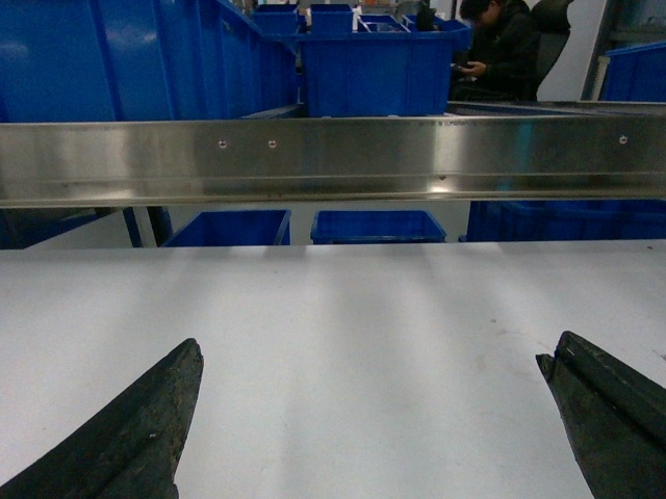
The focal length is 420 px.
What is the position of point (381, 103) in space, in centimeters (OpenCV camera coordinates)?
(8.4, -35.2, 94.1)

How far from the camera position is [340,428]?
0.331 m

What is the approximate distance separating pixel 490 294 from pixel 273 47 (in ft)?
2.263

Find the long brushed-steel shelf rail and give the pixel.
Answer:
(334, 156)

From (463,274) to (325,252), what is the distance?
0.184 meters

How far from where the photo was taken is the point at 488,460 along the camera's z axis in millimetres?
307

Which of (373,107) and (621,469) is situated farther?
(373,107)

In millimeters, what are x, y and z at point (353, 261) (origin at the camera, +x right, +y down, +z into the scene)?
(13, 1, 558)

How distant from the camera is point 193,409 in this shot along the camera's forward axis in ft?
0.313

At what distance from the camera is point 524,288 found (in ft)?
1.645

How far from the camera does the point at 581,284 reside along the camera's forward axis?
1.665 feet

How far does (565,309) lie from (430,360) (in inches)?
7.13

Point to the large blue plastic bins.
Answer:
[374,62]

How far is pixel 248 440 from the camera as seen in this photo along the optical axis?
32.1 centimetres

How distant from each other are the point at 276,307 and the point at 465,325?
0.673 ft

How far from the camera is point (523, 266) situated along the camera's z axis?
21.45 inches

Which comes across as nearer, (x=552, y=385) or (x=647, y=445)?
(x=647, y=445)

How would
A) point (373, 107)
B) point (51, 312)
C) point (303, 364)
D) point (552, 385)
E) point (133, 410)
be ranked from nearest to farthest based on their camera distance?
point (133, 410) → point (552, 385) → point (303, 364) → point (51, 312) → point (373, 107)

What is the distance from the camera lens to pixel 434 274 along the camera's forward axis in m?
0.529
